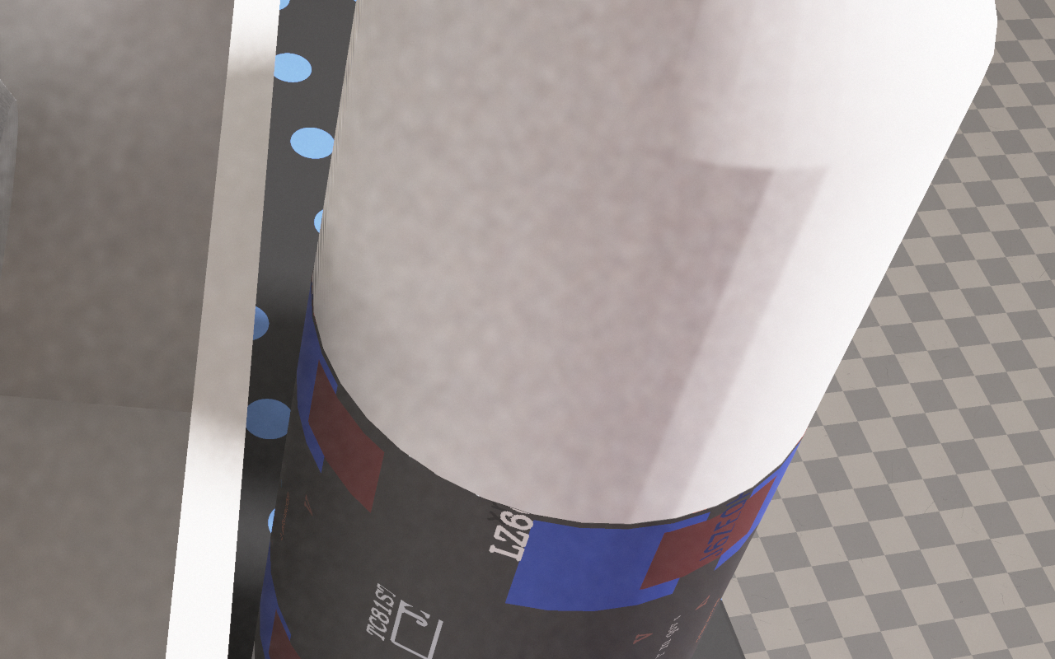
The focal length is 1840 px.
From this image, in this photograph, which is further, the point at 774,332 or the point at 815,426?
the point at 815,426

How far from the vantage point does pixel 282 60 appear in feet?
1.861

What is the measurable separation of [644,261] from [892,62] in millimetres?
40

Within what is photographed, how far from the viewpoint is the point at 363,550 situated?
30.8 cm

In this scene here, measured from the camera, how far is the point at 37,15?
370mm

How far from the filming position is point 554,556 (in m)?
0.289

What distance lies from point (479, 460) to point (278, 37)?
32.6cm

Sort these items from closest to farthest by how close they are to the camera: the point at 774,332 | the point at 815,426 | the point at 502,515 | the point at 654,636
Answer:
the point at 774,332 → the point at 502,515 → the point at 654,636 → the point at 815,426

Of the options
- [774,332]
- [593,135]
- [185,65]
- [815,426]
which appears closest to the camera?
[593,135]

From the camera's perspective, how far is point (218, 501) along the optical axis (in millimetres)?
254

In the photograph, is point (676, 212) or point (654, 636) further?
point (654, 636)

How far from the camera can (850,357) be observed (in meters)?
1.572

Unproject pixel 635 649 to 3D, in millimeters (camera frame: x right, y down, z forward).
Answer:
(19, 56, 319)

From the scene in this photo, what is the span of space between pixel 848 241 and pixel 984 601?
49.00 inches

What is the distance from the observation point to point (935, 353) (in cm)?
159.4

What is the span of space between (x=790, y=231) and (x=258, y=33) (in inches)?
4.74

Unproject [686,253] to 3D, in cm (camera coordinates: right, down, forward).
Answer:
(2.0, -1.0, 23.6)

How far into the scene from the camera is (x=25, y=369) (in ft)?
1.491

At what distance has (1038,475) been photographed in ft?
5.005

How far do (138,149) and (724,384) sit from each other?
185 mm

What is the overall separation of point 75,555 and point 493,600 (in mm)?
170

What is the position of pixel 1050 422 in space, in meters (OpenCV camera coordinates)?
(0.446, 0.079, 1.568)
